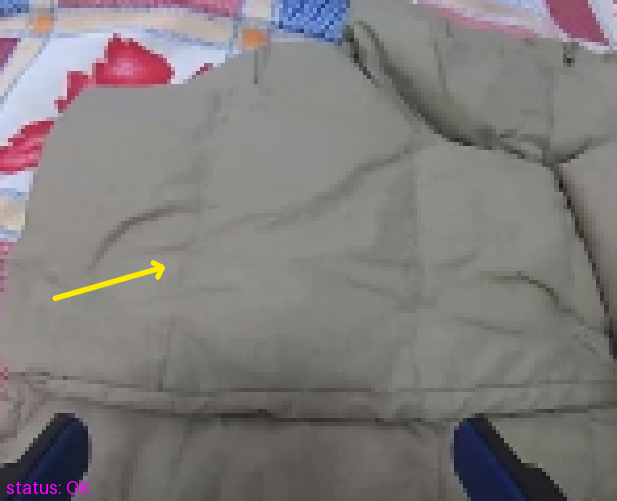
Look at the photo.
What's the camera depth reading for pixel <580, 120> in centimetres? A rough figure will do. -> 26 cm, roughly.
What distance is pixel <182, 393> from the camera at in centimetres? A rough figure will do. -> About 16 cm from the camera.
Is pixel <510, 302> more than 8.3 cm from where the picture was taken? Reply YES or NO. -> YES
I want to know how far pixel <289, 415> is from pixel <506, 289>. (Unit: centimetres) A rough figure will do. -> My estimate is 12 cm.
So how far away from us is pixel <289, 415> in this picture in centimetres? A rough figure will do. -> Approximately 16 cm.
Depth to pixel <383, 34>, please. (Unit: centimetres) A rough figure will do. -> The camera is 26 cm from pixel <383, 34>.
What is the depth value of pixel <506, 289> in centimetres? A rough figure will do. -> Roughly 20 cm.
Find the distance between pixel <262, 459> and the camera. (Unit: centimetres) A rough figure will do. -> It's about 15 cm away.
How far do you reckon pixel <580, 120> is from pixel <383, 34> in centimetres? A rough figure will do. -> About 15 cm, straight-line.
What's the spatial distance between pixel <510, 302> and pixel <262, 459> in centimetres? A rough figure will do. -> approx 13 cm
